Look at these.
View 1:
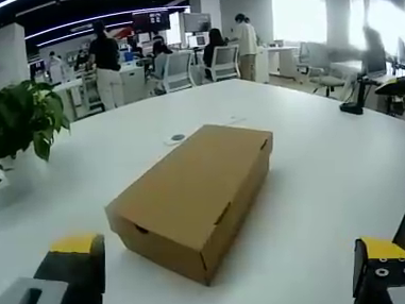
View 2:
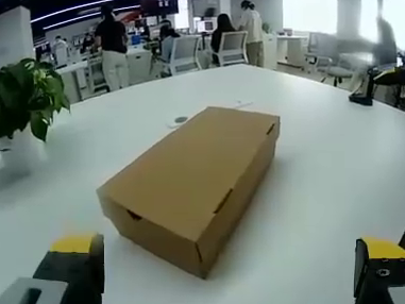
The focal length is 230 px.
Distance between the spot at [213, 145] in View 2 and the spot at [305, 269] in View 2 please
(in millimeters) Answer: approx 219mm
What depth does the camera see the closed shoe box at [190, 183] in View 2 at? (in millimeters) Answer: Estimated at 266mm.
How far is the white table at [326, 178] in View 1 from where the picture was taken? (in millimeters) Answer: Approximately 414mm.
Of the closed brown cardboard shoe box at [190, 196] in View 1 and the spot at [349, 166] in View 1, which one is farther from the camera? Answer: I'd go with the spot at [349, 166] in View 1.
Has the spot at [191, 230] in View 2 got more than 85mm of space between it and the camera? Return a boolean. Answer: true
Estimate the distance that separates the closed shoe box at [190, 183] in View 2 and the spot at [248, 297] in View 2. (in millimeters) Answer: Somewhere around 154mm.
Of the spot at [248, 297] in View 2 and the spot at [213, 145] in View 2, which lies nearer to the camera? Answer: Pretty sure it's the spot at [248, 297] in View 2.
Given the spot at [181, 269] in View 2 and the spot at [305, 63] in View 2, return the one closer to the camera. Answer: It looks like the spot at [181, 269] in View 2 is nearer.
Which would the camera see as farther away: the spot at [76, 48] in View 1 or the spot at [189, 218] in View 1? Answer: The spot at [76, 48] in View 1 is more distant.
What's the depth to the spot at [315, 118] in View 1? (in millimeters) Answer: Roughly 688mm from the viewpoint.
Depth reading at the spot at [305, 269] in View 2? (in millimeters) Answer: Its depth is about 232mm.
